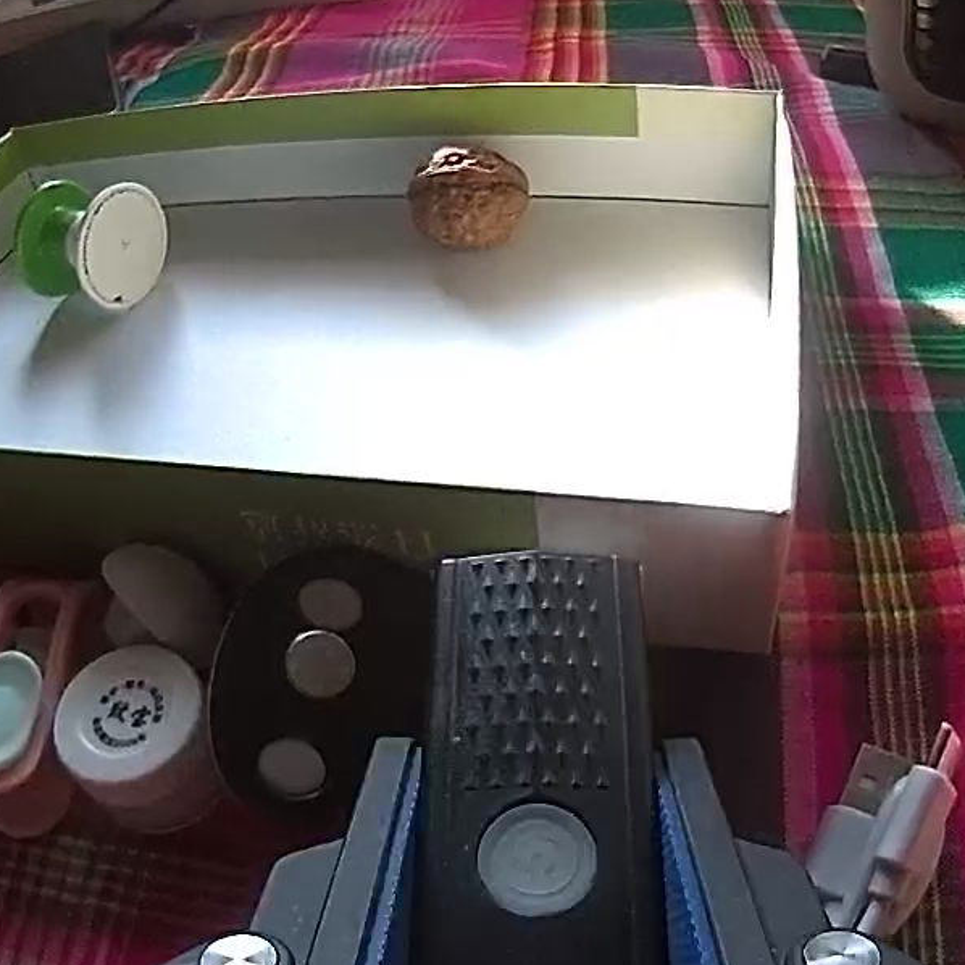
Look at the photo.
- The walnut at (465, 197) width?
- The estimated width of the walnut at (465, 197) is 30 mm.
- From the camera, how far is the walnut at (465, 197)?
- The distance from the camera to the walnut at (465, 197) is 237 mm.
